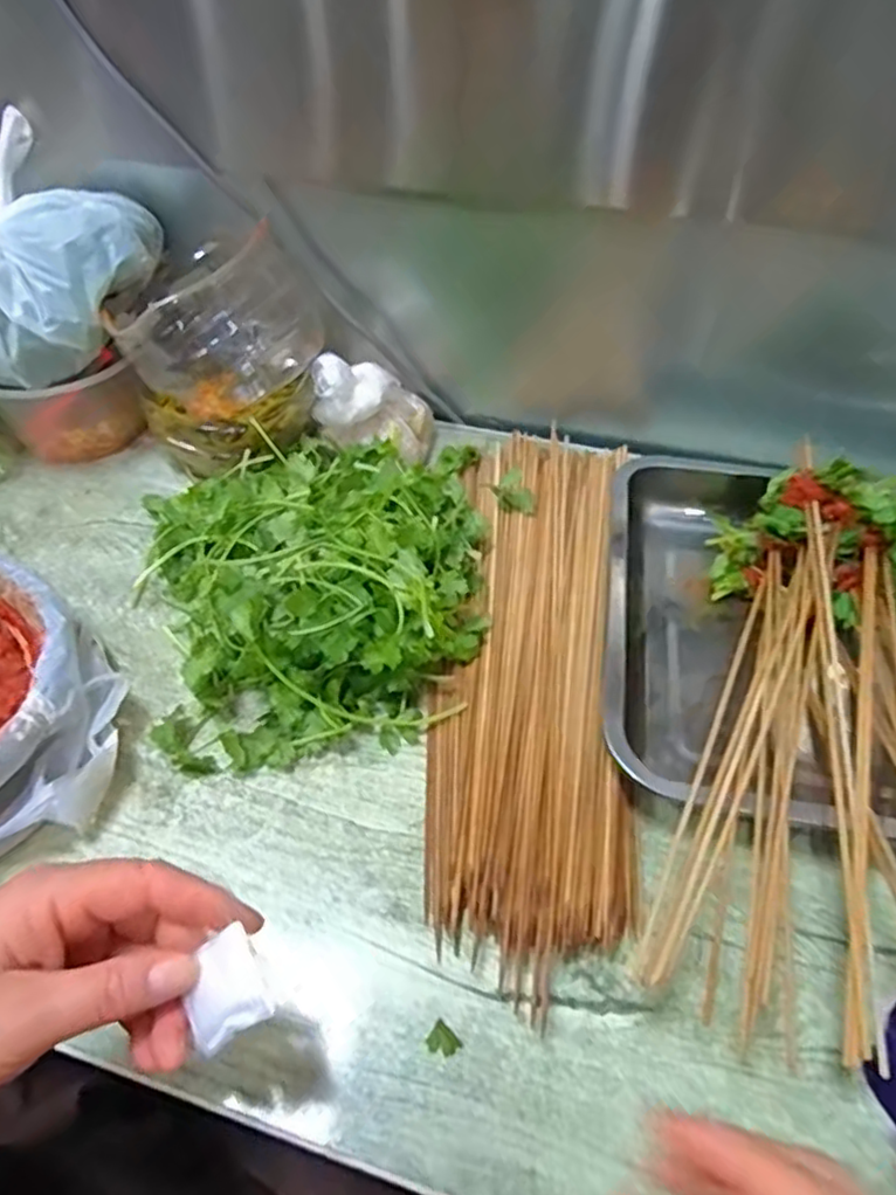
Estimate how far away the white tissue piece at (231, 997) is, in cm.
26.3
